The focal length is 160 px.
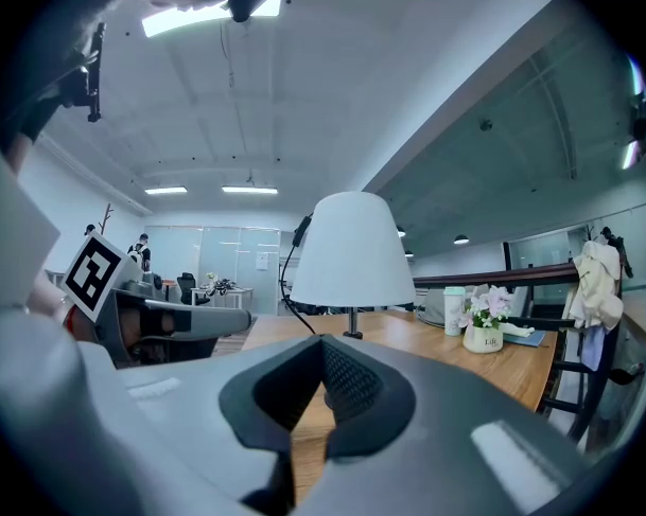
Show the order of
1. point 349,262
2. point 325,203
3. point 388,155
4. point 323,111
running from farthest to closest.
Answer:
point 323,111
point 388,155
point 325,203
point 349,262

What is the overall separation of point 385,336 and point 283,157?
3699mm

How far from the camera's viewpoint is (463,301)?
0.47 m

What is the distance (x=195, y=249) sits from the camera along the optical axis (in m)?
3.47

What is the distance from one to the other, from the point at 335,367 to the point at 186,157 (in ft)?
15.76

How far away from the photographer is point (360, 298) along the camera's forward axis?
17.6 cm

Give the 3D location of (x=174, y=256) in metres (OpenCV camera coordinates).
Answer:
(-3.806, -0.012, 3.251)

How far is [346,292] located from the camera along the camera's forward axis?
7.14 inches

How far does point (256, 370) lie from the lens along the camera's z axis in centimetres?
6.3

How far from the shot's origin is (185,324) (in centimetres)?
11.2

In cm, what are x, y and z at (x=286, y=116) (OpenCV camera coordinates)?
(-60.6, -237.7, 211.9)

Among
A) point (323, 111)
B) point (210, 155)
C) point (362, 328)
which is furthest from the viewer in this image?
point (210, 155)

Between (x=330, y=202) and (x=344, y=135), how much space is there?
3.06 meters

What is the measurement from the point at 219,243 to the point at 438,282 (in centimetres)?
438.3

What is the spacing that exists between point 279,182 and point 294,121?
1820mm

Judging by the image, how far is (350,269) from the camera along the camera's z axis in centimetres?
19.0

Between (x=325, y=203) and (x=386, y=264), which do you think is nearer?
(x=386, y=264)

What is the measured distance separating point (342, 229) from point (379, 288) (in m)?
0.09

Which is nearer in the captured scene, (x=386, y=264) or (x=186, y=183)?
(x=386, y=264)

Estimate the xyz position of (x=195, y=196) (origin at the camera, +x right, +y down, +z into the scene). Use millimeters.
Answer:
(-3868, -1855, 3939)

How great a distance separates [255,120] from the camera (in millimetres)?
2137

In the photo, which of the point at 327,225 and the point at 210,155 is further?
the point at 210,155

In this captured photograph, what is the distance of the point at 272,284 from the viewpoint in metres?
3.81
